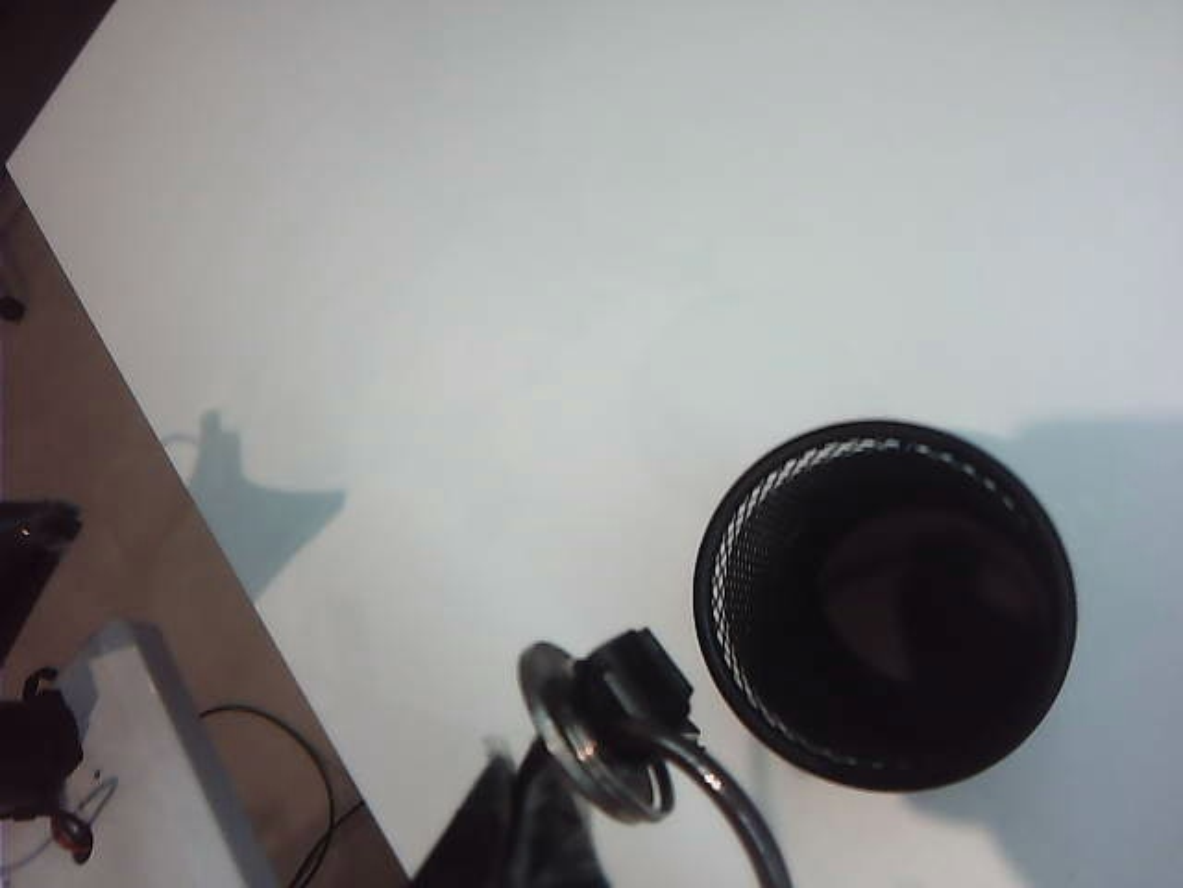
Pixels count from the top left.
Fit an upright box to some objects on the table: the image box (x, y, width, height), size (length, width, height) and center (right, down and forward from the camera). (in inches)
black mesh pen holder: [693, 422, 383, 368]; [3.4, 3.4, 3.9]; [3.6, 2.0, 9.8] in

